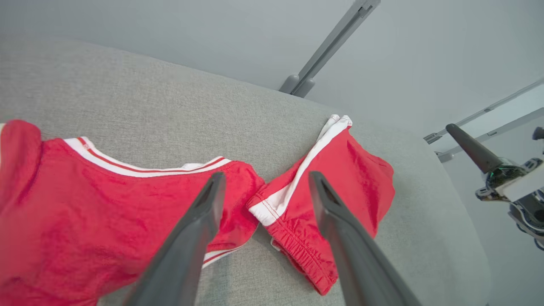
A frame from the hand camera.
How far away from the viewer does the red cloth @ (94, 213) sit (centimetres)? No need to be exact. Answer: 15 centimetres
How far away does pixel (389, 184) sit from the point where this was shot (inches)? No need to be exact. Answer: 14 inches
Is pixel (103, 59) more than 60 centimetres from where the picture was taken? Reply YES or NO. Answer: NO
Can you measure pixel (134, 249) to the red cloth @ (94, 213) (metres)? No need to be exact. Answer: 0.04 metres
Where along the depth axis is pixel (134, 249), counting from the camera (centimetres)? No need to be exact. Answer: 14 centimetres
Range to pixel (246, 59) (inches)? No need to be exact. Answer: 23 inches
